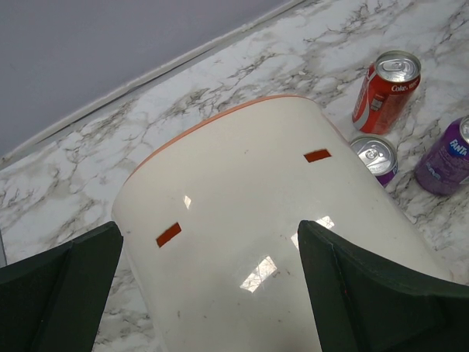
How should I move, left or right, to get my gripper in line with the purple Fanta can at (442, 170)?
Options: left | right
right
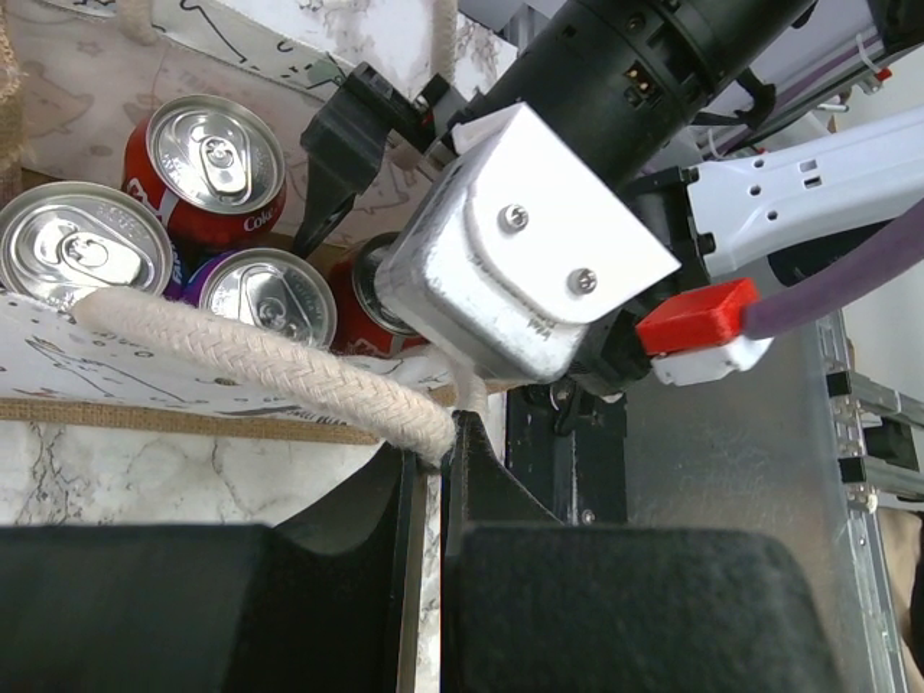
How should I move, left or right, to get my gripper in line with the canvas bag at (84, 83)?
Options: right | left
left
